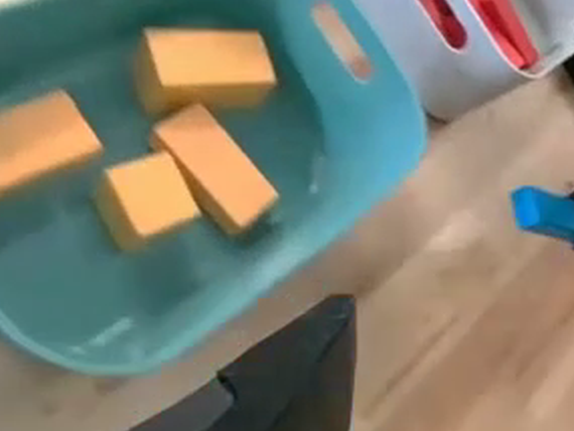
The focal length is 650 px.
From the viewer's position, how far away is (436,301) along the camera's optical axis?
38.2cm

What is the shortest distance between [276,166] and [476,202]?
0.149m

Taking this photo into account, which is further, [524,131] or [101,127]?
[524,131]

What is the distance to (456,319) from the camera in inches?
15.11

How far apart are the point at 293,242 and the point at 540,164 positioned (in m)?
0.242

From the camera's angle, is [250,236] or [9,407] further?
[250,236]

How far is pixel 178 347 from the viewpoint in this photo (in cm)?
22.6

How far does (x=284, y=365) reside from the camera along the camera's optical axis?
7.9 cm

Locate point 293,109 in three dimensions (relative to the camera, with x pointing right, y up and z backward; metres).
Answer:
(0.005, 0.058, -0.367)

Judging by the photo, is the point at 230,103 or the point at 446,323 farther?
the point at 446,323

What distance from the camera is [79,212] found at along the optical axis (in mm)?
308

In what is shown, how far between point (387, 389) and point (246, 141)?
0.497 ft

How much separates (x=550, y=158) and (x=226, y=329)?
0.973ft

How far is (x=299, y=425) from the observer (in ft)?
0.225

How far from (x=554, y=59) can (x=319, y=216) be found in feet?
0.609

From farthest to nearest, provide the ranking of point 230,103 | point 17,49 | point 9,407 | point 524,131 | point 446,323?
point 524,131 > point 446,323 > point 230,103 > point 17,49 > point 9,407

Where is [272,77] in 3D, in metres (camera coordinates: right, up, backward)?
(-0.006, 0.070, -0.342)

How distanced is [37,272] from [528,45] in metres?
0.349

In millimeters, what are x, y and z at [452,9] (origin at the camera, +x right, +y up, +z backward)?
(96, 121, -370)

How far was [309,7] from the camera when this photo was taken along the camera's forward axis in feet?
1.097

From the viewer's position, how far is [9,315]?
284mm

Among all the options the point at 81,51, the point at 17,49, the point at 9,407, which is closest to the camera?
the point at 9,407

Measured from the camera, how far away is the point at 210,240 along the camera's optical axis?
1.075 ft
